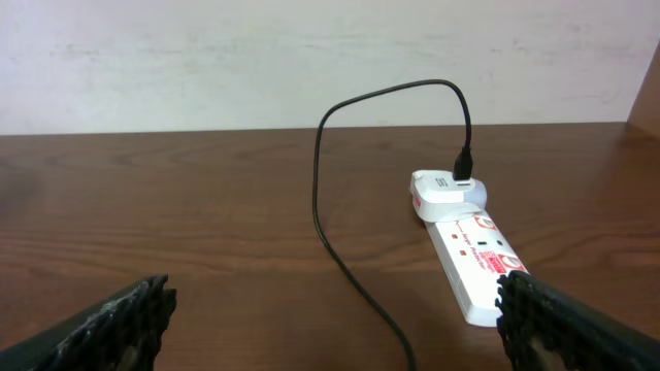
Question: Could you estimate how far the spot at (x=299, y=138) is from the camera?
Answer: 22.6in.

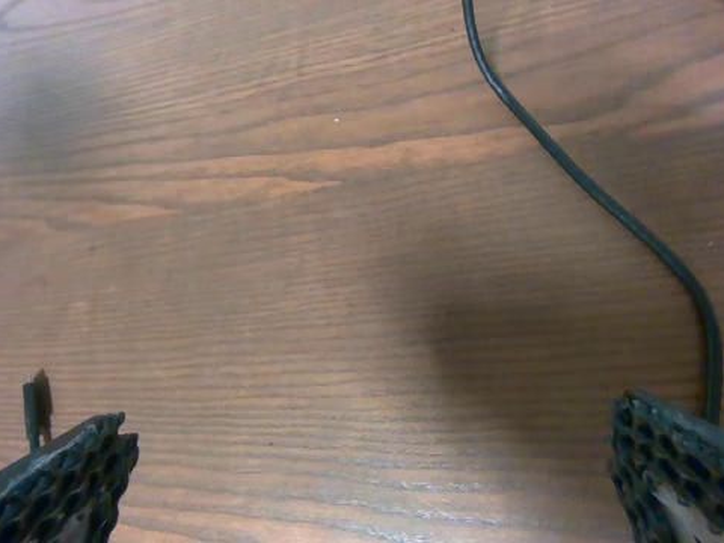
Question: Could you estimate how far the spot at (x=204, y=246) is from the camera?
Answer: 10.5in.

